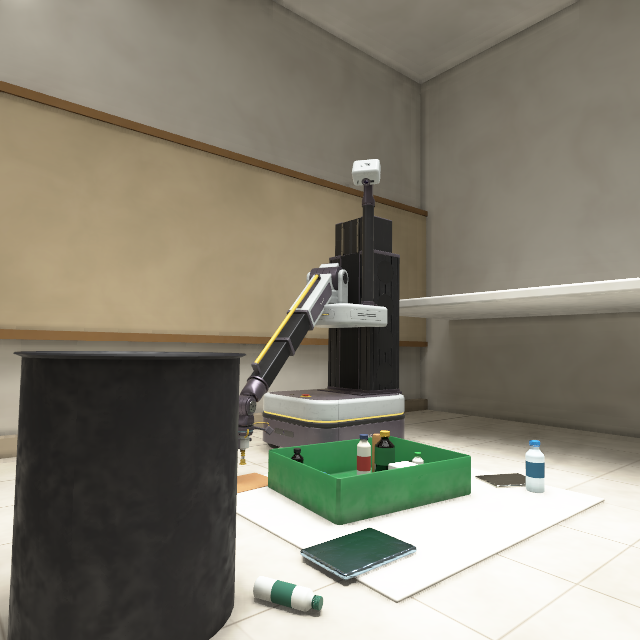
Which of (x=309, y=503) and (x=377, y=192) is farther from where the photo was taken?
(x=377, y=192)

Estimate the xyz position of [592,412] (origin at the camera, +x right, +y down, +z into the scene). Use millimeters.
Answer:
(1568, 532, 2726)

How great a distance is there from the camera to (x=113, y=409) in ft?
2.217

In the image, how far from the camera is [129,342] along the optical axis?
90.72 inches

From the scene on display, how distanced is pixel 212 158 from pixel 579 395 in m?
2.494

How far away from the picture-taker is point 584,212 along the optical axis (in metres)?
2.812

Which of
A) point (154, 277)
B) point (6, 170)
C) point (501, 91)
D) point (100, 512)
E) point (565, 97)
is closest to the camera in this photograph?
point (100, 512)

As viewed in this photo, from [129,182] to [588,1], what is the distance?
2.884m

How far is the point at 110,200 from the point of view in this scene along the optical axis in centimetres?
221.7

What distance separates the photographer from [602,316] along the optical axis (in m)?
2.710

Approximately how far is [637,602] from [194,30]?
2.992 m

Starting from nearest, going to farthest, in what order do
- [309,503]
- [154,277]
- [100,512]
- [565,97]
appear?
[100,512] < [309,503] < [154,277] < [565,97]

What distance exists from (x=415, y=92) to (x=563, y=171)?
1.453 m

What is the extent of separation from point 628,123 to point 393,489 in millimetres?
2569

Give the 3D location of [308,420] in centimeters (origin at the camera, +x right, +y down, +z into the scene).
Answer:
(-4.6, 40.4, 190.4)

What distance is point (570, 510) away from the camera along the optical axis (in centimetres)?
134.8

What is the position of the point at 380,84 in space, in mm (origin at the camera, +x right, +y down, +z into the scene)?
(450, -1753, 3526)

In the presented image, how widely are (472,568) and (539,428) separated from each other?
6.784 ft

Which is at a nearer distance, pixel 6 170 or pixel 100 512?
pixel 100 512

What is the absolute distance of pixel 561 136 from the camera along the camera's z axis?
2.938 metres

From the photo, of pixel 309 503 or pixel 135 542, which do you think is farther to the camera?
pixel 309 503

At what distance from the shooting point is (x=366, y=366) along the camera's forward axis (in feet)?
7.133

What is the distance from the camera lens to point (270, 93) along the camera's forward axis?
2890 millimetres
